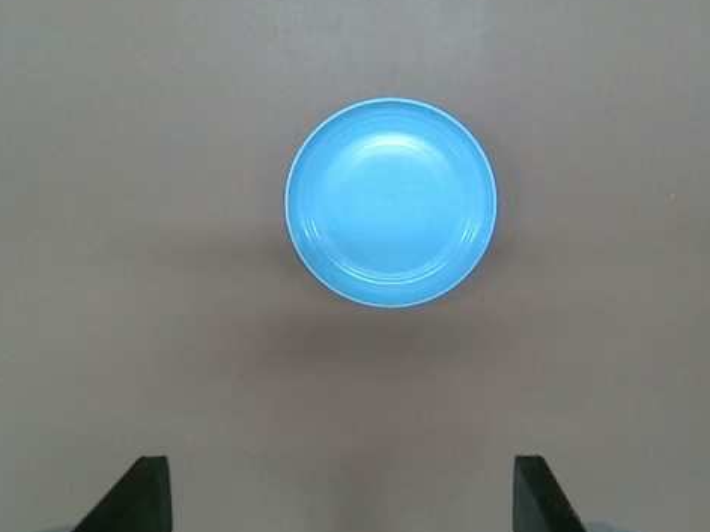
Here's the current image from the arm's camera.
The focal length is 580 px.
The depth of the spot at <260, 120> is 0.549 m.
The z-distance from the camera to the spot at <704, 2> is 0.507 m.
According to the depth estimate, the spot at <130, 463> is 0.646 m from the camera.
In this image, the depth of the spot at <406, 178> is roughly 0.552 m.
